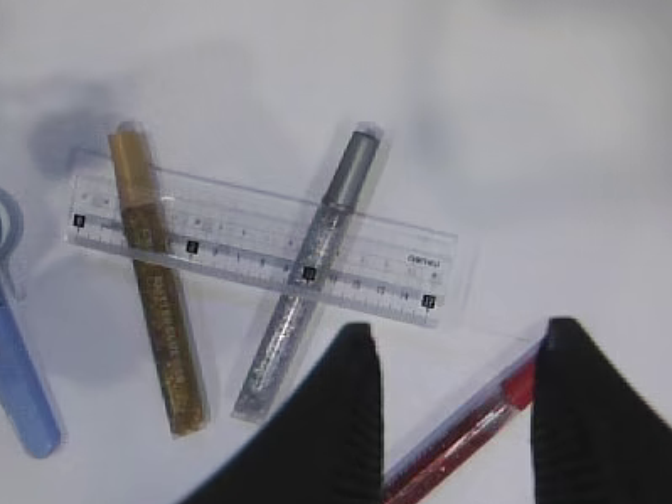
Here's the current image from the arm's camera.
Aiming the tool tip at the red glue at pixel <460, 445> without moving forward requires 0.01 m right and 0.17 m down.
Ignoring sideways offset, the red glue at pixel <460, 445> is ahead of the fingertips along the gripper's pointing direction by 0.16 m.
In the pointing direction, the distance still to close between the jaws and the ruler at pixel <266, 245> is 0.20 m.
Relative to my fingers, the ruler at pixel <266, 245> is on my left.
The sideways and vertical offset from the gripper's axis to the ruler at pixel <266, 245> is 0.07 m left and 0.10 m down.
